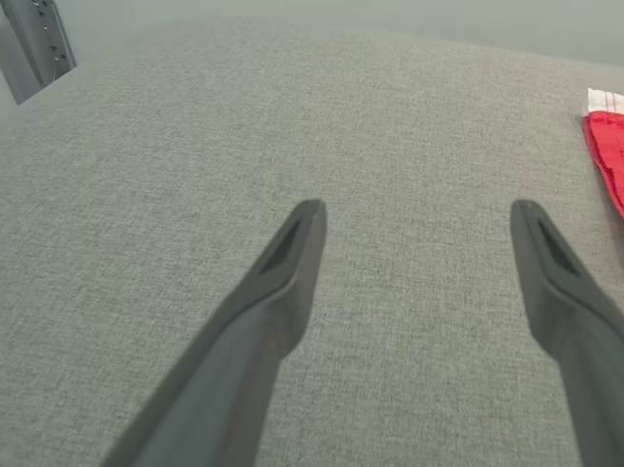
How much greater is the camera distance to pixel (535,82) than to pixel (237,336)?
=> 25.8 centimetres
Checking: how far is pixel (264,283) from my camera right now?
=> 8.3 centimetres
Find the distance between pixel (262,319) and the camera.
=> 7.8 centimetres
